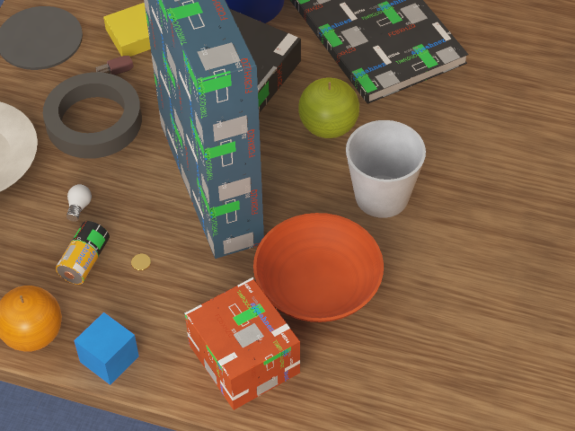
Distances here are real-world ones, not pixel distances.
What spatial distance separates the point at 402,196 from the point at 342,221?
7.0cm

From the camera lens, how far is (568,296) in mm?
1337

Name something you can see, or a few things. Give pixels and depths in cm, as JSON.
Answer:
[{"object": "bowl", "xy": [318, 267], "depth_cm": 135.8}, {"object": "battery", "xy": [83, 252], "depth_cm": 133.9}]

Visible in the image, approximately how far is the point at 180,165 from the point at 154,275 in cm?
13.7

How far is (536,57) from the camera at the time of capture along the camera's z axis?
1.541 m

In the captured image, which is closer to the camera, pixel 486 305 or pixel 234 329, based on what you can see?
pixel 234 329

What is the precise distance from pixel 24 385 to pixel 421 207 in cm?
46.6

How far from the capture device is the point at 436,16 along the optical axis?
1561 millimetres

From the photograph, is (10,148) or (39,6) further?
(39,6)

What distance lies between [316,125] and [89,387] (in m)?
0.389

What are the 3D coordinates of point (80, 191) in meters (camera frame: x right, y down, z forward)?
(-0.226, -0.026, 1.394)

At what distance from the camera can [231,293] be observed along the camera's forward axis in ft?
4.164

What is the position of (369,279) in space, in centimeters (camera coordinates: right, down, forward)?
(8.6, 6.7, 133.3)

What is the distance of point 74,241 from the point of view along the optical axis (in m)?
1.349

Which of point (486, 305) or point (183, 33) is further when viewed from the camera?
point (486, 305)

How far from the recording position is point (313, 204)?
1.413m

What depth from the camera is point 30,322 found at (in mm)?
1260

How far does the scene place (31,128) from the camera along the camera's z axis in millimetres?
1461
